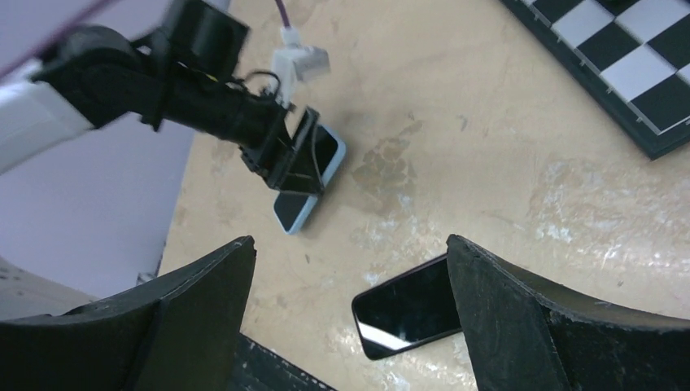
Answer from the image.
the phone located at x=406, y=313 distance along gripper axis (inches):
3
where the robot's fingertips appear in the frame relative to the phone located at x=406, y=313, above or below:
above
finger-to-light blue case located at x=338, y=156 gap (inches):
13
